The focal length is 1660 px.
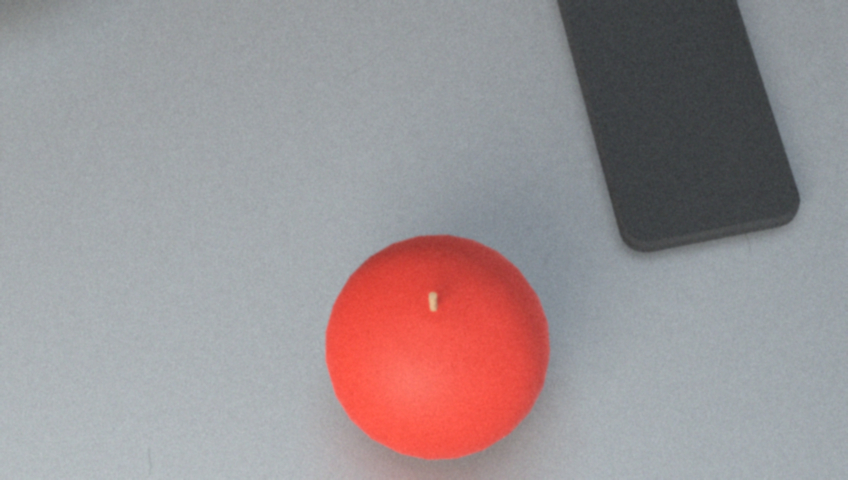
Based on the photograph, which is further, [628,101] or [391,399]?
[628,101]

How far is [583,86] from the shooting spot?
65.3cm

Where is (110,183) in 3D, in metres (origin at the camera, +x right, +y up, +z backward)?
(-0.123, 0.022, -0.651)

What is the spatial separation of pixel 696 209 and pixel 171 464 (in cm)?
21.7

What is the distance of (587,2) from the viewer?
667 mm

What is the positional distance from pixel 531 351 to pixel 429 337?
0.122 feet

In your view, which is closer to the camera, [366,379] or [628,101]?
[366,379]

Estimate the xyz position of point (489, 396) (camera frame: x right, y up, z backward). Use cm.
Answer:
(2.2, -5.2, -54.7)

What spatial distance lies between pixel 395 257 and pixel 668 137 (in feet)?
0.452

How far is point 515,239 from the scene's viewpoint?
2.081 ft

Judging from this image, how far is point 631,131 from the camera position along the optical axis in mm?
642

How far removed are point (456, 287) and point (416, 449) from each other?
2.27 inches

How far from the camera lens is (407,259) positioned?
55.9 centimetres

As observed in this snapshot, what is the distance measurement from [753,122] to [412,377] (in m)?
0.187

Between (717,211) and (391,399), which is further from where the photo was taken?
(717,211)

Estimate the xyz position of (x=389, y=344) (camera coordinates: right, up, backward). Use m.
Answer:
(-0.011, -0.034, -0.545)

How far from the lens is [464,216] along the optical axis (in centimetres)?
63.9

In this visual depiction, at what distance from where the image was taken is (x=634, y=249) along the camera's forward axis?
0.628 metres

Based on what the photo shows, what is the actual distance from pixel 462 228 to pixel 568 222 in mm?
41

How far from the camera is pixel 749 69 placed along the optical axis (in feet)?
2.137

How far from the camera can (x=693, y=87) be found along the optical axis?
0.649m
